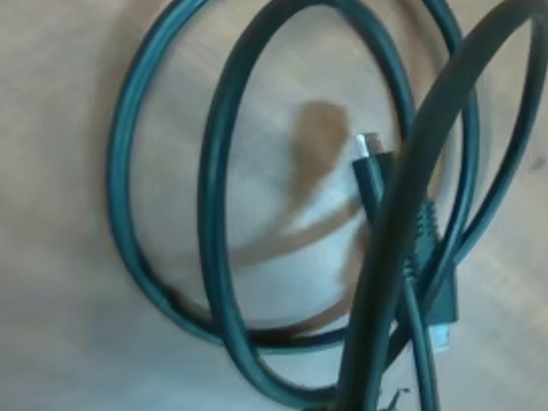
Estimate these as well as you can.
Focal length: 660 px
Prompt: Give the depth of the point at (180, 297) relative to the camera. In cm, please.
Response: 19

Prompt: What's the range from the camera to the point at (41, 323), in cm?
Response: 18

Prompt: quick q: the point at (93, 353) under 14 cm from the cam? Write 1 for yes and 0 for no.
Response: 0

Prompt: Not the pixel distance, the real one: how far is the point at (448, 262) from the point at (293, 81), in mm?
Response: 89

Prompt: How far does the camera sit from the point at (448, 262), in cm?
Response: 23

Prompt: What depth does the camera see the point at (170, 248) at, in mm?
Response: 187

